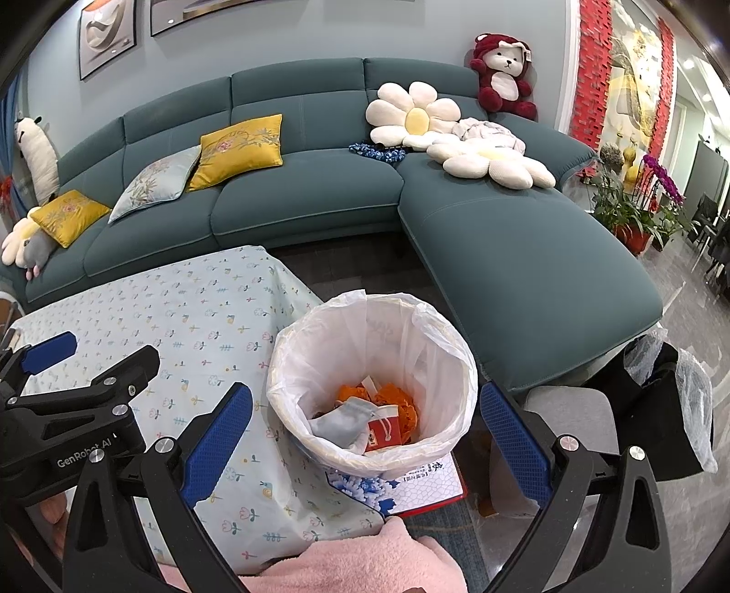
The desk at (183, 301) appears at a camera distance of 458 mm.
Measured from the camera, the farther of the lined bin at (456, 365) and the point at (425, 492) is the point at (425, 492).
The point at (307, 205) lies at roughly 900 mm from the camera.
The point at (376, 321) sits 445 mm from the camera.
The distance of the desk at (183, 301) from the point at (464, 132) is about 1408 mm.
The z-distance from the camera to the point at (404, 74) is 1140 mm.
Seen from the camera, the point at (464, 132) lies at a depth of 1173 mm.
